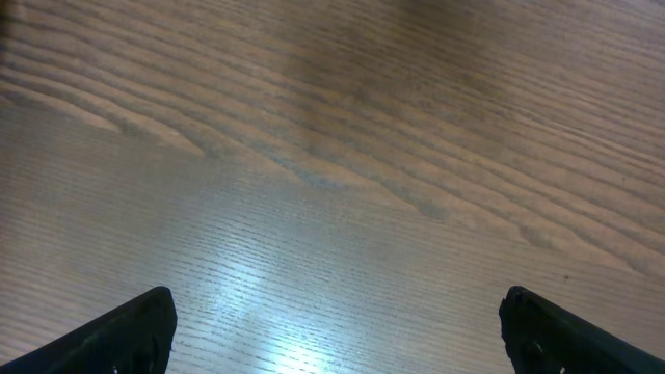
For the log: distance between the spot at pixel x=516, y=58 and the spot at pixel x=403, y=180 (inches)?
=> Approximately 4.9 inches
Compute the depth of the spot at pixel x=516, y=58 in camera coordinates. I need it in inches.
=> Approximately 9.8 inches
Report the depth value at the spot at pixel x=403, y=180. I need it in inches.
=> Approximately 9.9 inches
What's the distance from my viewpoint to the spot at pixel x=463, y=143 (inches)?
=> Approximately 9.9 inches
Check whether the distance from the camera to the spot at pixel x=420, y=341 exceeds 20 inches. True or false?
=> False
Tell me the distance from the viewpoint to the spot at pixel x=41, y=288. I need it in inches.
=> Approximately 9.5 inches
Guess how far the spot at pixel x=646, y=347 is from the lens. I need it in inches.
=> Approximately 10.8 inches
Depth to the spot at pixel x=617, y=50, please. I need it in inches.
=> Approximately 10.0 inches
